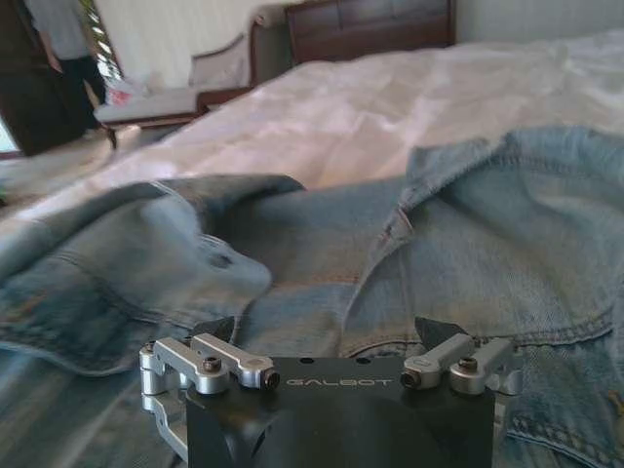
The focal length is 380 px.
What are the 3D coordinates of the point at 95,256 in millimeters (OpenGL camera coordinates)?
(-172, -17, -307)

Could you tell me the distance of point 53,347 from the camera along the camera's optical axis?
0.27 meters

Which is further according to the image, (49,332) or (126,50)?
(126,50)

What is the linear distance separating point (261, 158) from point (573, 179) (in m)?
0.41

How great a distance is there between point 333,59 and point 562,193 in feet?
9.48

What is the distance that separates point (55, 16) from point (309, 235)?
4.90m

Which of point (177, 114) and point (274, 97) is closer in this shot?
point (274, 97)

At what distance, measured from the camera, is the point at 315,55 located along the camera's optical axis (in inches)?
112.66

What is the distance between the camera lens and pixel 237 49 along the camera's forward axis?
3.40 meters

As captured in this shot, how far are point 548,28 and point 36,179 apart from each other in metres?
4.27

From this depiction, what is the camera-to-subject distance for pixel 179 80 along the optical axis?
390.8 cm

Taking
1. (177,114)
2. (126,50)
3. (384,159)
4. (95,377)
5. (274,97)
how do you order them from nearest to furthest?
(95,377) → (384,159) → (274,97) → (177,114) → (126,50)

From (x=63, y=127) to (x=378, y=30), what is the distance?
376.8 cm

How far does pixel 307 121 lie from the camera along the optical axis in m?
0.72

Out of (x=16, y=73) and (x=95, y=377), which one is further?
(x=16, y=73)

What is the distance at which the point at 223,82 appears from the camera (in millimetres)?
3010

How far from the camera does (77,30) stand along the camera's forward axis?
393.5 cm

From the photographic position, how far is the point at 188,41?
3.66 meters

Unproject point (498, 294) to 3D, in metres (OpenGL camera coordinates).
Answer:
(0.128, -0.039, -0.254)

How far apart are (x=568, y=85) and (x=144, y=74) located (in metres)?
4.23

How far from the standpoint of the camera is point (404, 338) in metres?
0.24

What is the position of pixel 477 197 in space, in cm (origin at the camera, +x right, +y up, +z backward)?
(13.1, 3.0, -29.3)

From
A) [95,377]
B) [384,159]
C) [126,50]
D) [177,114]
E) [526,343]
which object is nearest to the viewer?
[526,343]
